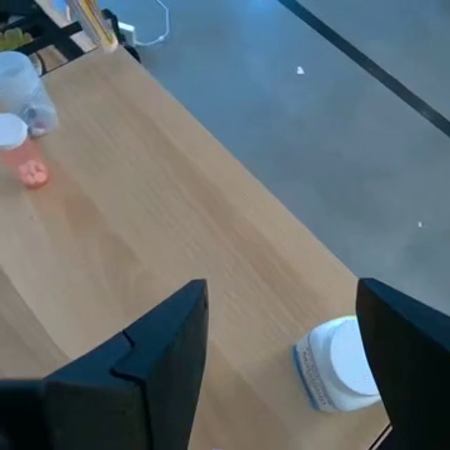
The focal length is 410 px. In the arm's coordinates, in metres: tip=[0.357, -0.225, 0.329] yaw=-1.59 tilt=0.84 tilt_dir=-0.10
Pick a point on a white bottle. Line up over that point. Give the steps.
White bottle: pixel (10, 73)
Where the gripper would land: (241, 380)
Error right in the image ≈ -0.173 m
Error up in the image ≈ 0.196 m
Image right, in the arm's axes = (cos(yaw), sin(yaw)) = (cos(-1.59), sin(-1.59)) = (-0.019, -1.000)
Image up, in the arm's axes = (-sin(yaw), cos(yaw)) = (1.000, -0.019)
Move = error right × image right + error up × image up = -0.173 × (-0.019, -1.000) + 0.196 × (1.000, -0.019) = (0.199, 0.169) m
Goal = tip + move = (0.357, -0.225) + (0.199, 0.169) = (0.556, -0.056) m
Distance to move = √(0.199² + 0.169²) = 0.261 m
Lined up already (within 0.02 m)? 0.261 ≥ 0.02, so no
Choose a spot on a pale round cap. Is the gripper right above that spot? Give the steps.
Pale round cap: pixel (5, 129)
Where the gripper would land: (241, 380)
Error right in the image ≈ -0.164 m
Error up in the image ≈ 0.146 m
Image right, in the arm's axes = (cos(yaw), sin(yaw)) = (cos(-1.59), sin(-1.59)) = (-0.019, -1.000)
Image up, in the arm's axes = (-sin(yaw), cos(yaw)) = (1.000, -0.019)
Move = error right × image right + error up × image up = -0.164 × (-0.019, -1.000) + 0.146 × (1.000, -0.019) = (0.149, 0.161) m
Goal = tip + move = (0.357, -0.225) + (0.149, 0.161) = (0.506, -0.064) m
Distance to move = √(0.149² + 0.161²) = 0.219 m
Lined up (within 0.02 m)? 0.219 ≥ 0.02, so no
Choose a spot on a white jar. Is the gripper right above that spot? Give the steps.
White jar: pixel (333, 366)
Where the gripper would land: (241, 380)
Error right in the image ≈ 0.041 m
Error up in the image ≈ -0.002 m
Image right, in the arm's axes = (cos(yaw), sin(yaw)) = (cos(-1.59), sin(-1.59)) = (-0.019, -1.000)
Image up, in the arm's axes = (-sin(yaw), cos(yaw)) = (1.000, -0.019)
Move = error right × image right + error up × image up = 0.041 × (-0.019, -1.000) + (-0.002) × (1.000, -0.019) = (-0.003, -0.041) m
Goal = tip + move = (0.357, -0.225) + (-0.003, -0.041) = (0.354, -0.266) m
Distance to move = √((-0.003)² + (-0.041)²) = 0.041 m
Lined up (within 0.02 m)? 0.041 ≥ 0.02, so no
